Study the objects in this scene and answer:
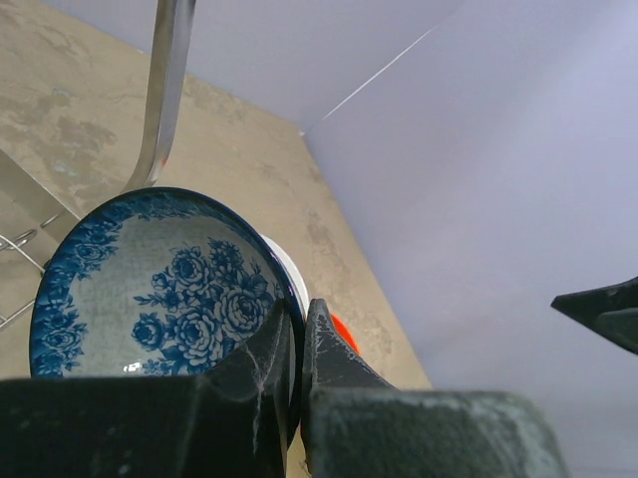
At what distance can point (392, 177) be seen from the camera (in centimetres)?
83.7

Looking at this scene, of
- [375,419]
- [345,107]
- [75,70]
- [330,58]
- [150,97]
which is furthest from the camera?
[345,107]

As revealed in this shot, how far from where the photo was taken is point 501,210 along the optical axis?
0.73m

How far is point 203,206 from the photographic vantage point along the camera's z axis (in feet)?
0.48

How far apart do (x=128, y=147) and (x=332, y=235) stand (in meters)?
0.41

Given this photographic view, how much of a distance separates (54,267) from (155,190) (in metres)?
0.06

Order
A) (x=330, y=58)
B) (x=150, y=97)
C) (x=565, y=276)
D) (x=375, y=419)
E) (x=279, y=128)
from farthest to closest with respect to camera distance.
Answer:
(x=279, y=128) > (x=330, y=58) > (x=565, y=276) > (x=150, y=97) > (x=375, y=419)

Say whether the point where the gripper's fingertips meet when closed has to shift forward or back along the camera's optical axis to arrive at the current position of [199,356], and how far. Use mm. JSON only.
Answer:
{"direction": "forward", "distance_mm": 31}

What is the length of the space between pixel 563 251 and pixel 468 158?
0.800 feet

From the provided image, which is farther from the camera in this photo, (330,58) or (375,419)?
(330,58)

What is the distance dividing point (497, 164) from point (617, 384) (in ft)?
1.40

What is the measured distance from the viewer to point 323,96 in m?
0.85

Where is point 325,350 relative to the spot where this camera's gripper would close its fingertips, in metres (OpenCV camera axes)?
(0.008, 0.001, -0.056)

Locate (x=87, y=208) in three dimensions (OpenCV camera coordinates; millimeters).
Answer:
(-213, -30, 346)

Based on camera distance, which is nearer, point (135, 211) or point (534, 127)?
point (135, 211)

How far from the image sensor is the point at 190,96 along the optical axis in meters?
0.59

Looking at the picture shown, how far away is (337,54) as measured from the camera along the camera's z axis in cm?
75.2

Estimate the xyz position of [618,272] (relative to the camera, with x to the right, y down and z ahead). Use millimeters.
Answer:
(490, 50, 637)

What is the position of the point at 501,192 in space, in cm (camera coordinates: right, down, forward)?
(33.7, -9.4, 73.1)

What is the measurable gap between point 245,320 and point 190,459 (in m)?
0.14

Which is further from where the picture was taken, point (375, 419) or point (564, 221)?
point (564, 221)

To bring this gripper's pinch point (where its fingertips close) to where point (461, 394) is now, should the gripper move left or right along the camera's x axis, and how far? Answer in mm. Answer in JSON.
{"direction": "right", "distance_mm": 20}

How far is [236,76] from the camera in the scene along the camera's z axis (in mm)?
681

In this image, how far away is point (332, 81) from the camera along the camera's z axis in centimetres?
81.9

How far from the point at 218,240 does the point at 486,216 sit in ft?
2.23

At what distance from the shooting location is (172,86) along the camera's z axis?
0.663ft

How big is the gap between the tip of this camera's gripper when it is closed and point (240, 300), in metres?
0.04
